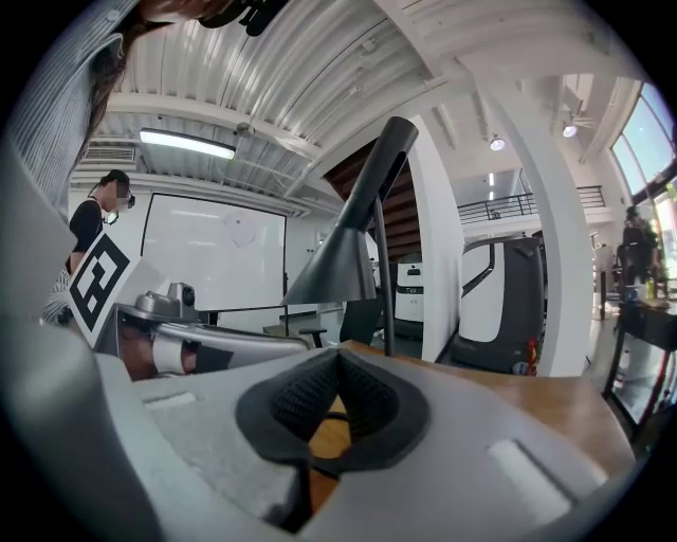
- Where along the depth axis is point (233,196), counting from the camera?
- Depth: 91.7in.
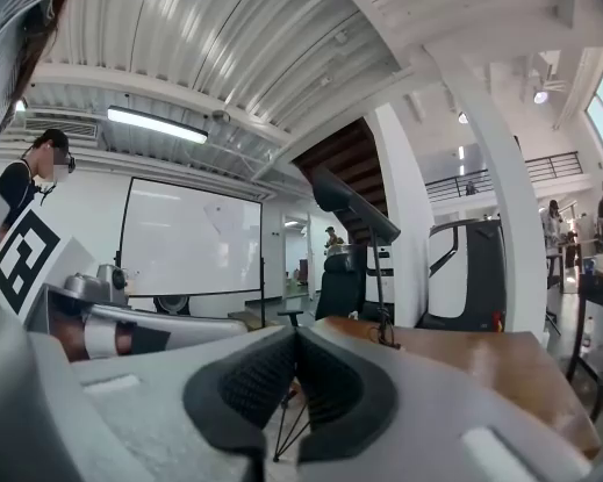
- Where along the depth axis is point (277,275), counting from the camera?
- Depth: 152.7in.
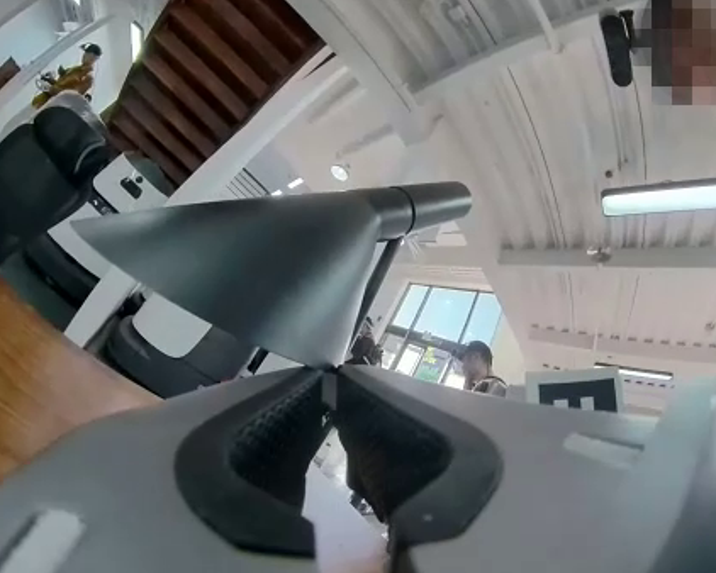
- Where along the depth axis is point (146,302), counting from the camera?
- Depth: 46.7in.
